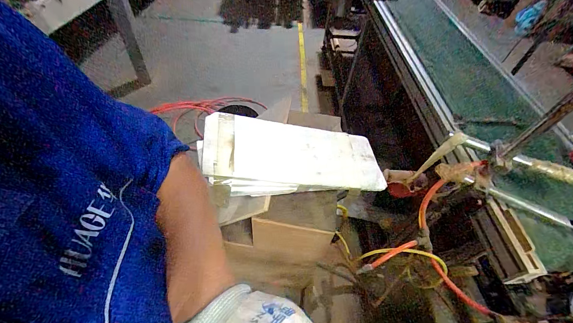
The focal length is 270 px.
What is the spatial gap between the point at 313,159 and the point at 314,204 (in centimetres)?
15.6

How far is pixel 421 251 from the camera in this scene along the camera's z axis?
2.337 ft

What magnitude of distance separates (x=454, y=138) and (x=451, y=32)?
3.160ft

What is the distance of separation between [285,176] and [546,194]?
0.612 m

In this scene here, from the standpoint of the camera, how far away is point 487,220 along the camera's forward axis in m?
0.678

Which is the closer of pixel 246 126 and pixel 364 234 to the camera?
pixel 246 126

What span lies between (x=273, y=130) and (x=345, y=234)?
2.880 feet

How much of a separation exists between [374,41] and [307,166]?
3.212 ft

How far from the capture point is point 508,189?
0.626 m

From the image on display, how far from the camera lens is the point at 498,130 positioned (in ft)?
2.752

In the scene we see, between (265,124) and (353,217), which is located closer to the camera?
(265,124)

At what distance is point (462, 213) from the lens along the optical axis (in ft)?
2.266

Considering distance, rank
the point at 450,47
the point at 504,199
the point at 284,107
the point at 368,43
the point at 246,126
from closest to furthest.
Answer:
the point at 504,199, the point at 246,126, the point at 284,107, the point at 450,47, the point at 368,43

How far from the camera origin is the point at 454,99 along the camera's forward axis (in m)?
1.335

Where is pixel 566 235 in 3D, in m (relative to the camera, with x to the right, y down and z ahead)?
(0.629, 0.166, 0.601)

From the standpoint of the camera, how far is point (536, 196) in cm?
62.3

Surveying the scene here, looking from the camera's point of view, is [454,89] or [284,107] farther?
[454,89]

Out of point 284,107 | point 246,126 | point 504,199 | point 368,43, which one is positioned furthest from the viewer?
point 368,43

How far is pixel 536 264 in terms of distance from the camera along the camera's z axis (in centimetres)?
55.2

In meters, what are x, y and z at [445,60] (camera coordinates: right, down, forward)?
(0.761, -0.480, 1.276)

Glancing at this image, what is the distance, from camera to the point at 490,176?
0.615 m

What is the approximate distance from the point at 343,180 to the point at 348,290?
2.565 ft

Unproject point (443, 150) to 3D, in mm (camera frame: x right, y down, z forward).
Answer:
(393, -27, 669)
